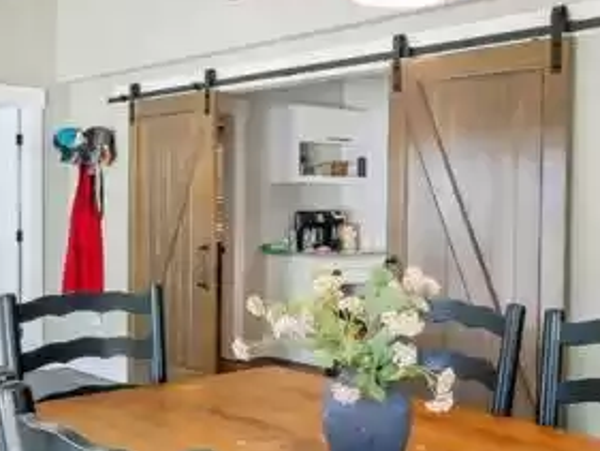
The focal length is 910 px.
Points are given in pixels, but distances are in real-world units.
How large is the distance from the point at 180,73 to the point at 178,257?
1.16 meters

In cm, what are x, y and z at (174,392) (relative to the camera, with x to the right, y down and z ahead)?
(-33, 44, 241)

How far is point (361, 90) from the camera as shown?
702 cm

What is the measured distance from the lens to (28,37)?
6448mm

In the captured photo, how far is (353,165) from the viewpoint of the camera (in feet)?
23.1

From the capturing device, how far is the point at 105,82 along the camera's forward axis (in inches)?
246

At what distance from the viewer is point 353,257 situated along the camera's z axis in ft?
21.3

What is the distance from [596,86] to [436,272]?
1.10m

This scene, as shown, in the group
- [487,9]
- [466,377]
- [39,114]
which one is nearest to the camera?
[466,377]

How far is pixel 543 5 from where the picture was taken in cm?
365

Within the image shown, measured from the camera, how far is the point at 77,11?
6.31 m

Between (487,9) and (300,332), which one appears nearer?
(300,332)

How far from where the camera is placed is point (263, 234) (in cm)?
651

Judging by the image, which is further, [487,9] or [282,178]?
[282,178]

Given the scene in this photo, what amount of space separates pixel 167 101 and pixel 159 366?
129 inches

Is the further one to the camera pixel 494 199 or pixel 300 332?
pixel 494 199

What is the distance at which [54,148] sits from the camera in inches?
257

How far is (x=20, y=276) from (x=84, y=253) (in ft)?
2.26

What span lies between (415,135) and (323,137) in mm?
2571

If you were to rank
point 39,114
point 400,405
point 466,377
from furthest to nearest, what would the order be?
point 39,114
point 466,377
point 400,405

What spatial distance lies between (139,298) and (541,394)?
47.2 inches

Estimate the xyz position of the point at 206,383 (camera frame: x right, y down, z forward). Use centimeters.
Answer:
(-26, 43, 251)

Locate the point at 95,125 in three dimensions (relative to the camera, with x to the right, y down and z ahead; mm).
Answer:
(-1435, -707, 6335)
